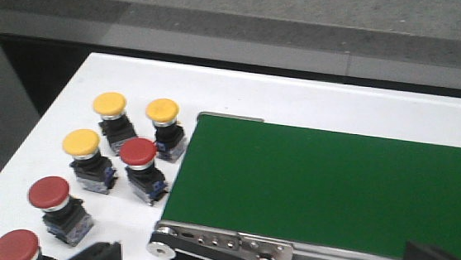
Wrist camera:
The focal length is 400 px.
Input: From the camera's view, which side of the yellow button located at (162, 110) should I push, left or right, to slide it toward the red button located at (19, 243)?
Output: Right
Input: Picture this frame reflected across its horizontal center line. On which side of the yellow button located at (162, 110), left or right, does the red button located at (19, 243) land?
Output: Left
